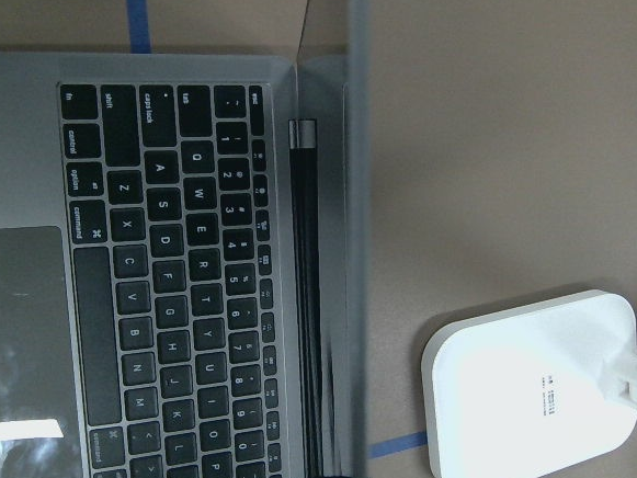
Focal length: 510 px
Question: How far away does the spot at pixel (232, 293) sit from the point where this was shot?
(A) 0.284 m
(B) 0.568 m
(C) 1.136 m
Answer: (A)

Question: Where along the depth axis is the spot at pixel (508, 264), counting from the camera?
(A) 0.188 m
(B) 0.665 m
(C) 0.353 m
Answer: (C)

Question: Does the spot at pixel (107, 377) lie farther from the camera than the spot at pixel (467, 65)?
(A) Yes
(B) No
Answer: (B)

Question: Next: the spot at pixel (537, 333) or the spot at pixel (128, 243), which is closer to the camera?
(A) the spot at pixel (128, 243)
(B) the spot at pixel (537, 333)
Answer: (A)

